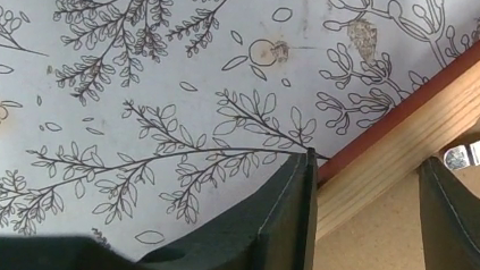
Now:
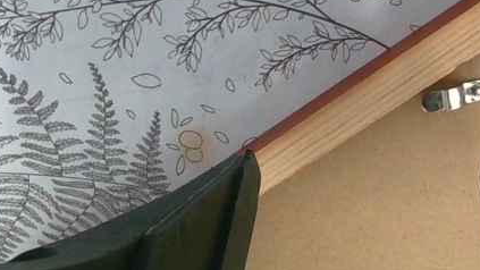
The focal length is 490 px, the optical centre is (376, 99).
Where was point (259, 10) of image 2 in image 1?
[247, 157]
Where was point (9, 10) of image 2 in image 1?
[10, 191]
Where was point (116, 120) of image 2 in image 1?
out of view
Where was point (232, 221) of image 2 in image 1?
on the gripper
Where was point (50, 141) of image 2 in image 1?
out of view
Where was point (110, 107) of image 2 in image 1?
hidden
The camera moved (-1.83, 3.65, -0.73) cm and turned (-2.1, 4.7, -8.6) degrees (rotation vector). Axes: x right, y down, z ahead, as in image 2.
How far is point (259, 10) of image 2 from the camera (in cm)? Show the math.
Same point in image 1: (247, 157)
Lens distortion: small
Without the rotation = (247, 157) rotated by (2.1, -4.7, 8.6) degrees = (197, 117)
Disparity in y = 117 − 10 = 107 px
Pixels from centre = 117 − 99 = 18 px
Depth = (focal length × move down − pixels from centre × move ahead) / disparity = (490 × 3.65 − 18 × (-0.73)) / 107 = (1788.5 − (-13.14)) / 107 = 1801.64 / 107 = 16.8 cm
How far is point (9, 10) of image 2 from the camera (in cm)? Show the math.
Same point in image 1: (10, 191)
Lens distortion: too large to triangulate
Depth ≈ 16.7 cm
